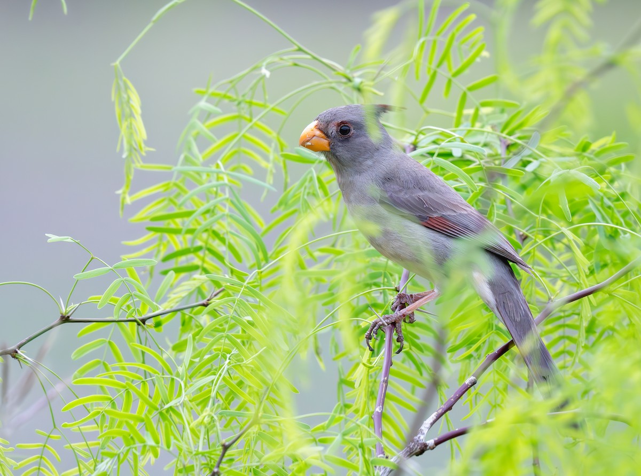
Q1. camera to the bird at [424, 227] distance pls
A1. ~545 millimetres.

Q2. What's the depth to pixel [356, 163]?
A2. ~585 millimetres.

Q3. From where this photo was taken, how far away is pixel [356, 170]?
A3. ~583 millimetres.

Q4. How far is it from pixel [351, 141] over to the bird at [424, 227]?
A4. ~74 millimetres.

